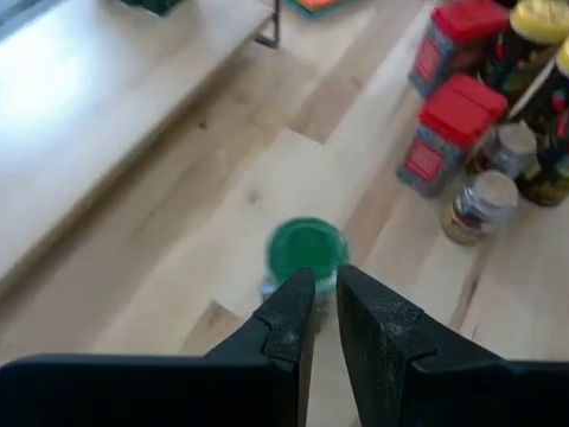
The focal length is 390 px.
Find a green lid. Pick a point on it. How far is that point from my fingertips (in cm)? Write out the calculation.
Where the fingertips would meet: pixel (320, 283), depth ≈ 11.0 cm
Green lid: pixel (307, 243), depth ≈ 20.6 cm
Forward = object depth − fingertip depth = 20.6 − 11.0 = 9.6 cm
Right of the fingertips ≈ 0.2 cm
Down from the fingertips ≈ -0.5 cm
Distance = √(forward² + right² + down²) = √(9.6² + 0.2² + (-0.5)²) = 9.6 cm
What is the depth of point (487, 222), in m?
0.292
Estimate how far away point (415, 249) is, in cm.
32.5
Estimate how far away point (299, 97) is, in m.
0.408
